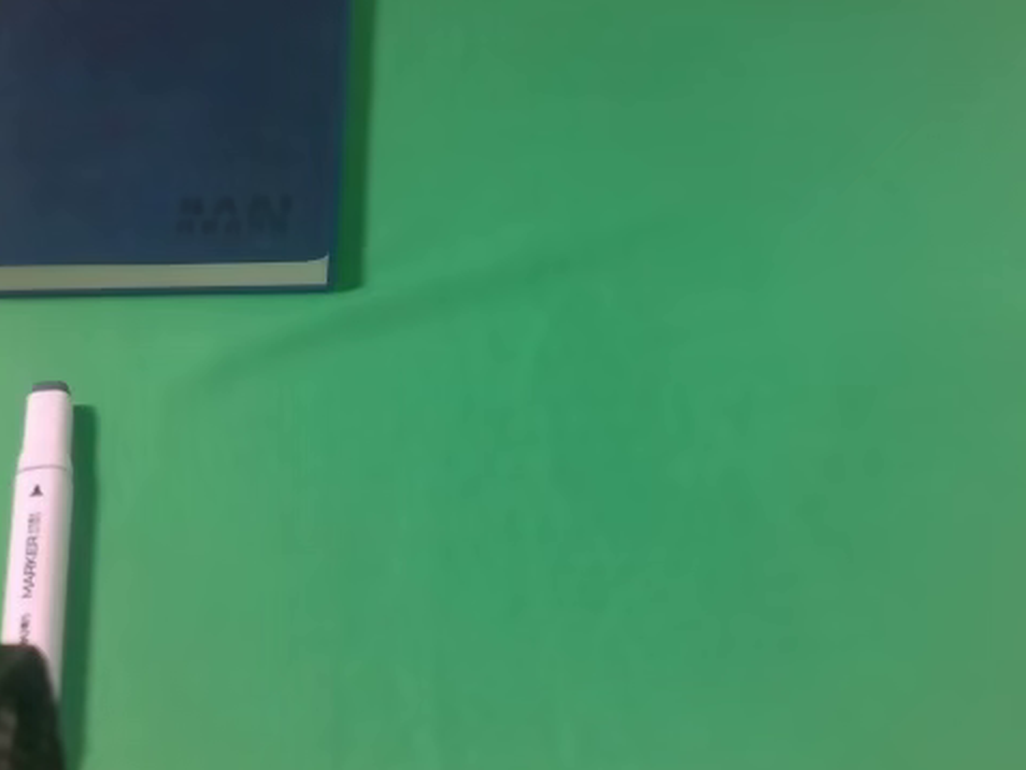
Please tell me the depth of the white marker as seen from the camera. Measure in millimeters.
It's 385 millimeters away.
